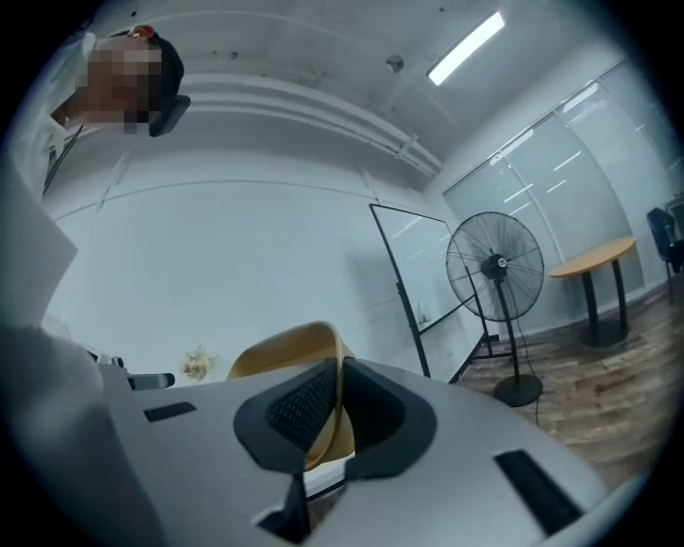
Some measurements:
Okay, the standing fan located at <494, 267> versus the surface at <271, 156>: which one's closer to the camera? The standing fan located at <494, 267>.
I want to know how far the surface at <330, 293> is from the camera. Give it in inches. Roughly 39 in.
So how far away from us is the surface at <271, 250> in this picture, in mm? Roughly 915 mm.
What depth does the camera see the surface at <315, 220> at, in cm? Roughly 116 cm.
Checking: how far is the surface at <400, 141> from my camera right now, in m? Roughly 1.59 m.
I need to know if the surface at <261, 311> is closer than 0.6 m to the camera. No.
